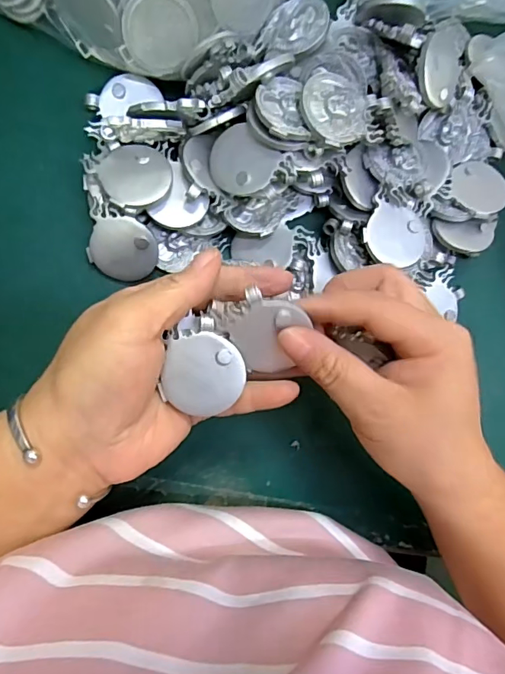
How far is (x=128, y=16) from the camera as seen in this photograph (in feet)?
0.824

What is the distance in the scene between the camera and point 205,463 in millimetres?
298

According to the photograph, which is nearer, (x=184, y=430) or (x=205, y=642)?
(x=205, y=642)

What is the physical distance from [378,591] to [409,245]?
0.631 feet

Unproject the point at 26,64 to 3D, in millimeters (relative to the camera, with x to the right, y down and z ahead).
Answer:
(-134, -162, 280)

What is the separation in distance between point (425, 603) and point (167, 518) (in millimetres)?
125

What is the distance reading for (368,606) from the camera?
19.9 cm

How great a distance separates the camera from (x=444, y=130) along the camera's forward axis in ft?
1.002

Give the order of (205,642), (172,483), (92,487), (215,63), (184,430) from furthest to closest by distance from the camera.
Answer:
1. (172,483)
2. (215,63)
3. (184,430)
4. (92,487)
5. (205,642)

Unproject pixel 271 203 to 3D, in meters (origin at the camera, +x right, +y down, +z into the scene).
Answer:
(0.011, -0.081, 0.288)

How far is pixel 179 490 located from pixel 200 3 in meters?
0.277

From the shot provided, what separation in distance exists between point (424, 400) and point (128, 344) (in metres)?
0.128

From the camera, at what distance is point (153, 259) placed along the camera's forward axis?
280 millimetres

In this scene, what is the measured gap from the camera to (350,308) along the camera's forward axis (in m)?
0.217

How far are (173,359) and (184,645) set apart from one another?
114mm

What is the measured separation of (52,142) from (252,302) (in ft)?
0.561

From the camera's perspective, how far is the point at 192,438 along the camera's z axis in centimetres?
29.7

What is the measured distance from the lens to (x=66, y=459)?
19.4 cm

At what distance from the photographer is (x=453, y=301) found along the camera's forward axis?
31.4cm

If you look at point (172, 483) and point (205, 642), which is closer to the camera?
point (205, 642)

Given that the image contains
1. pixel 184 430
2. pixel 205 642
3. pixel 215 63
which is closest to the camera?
pixel 205 642

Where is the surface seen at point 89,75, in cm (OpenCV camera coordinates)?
(-9.9, -15.9, 28.7)

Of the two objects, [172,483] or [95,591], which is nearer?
[95,591]
